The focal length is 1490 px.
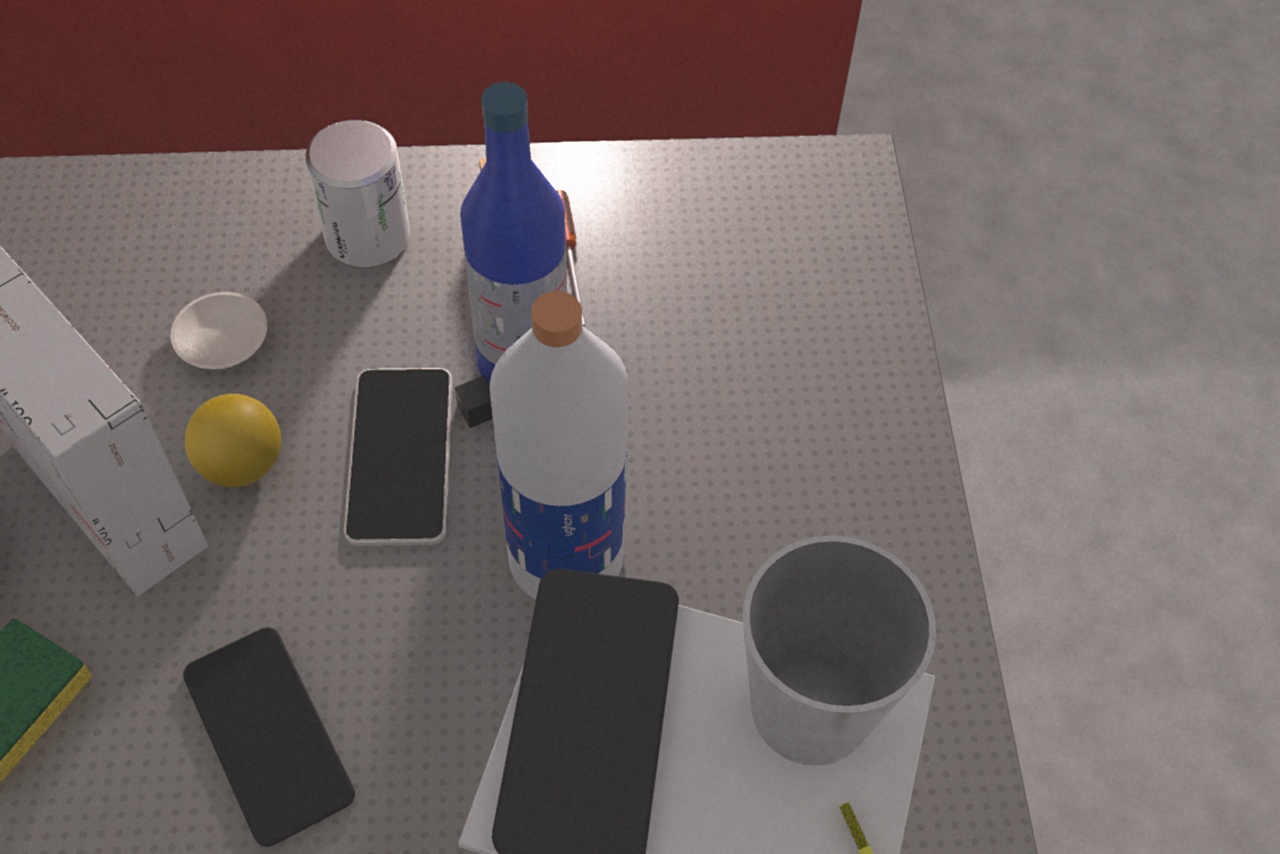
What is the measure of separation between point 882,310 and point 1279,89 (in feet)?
5.235

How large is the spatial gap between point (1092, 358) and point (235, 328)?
1401 mm

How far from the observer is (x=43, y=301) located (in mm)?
1007

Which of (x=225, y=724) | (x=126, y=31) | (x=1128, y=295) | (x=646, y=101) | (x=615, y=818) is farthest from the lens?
(x=1128, y=295)

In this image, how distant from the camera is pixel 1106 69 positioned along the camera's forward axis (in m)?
2.536

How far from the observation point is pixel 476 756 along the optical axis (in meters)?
1.053

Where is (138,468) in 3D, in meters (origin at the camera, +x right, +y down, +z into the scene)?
(-0.341, 0.028, 1.011)

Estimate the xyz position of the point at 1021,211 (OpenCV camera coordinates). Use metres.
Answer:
(0.605, -0.342, 2.362)

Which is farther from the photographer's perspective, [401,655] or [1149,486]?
[1149,486]

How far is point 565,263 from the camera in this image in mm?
1120

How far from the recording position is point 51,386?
97.1 centimetres

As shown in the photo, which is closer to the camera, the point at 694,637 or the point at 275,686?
the point at 694,637

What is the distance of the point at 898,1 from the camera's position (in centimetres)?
261.4

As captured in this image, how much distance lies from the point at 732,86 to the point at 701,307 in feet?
1.502

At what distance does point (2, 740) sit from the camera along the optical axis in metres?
1.023

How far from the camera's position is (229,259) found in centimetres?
128.5

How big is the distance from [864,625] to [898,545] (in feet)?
1.446
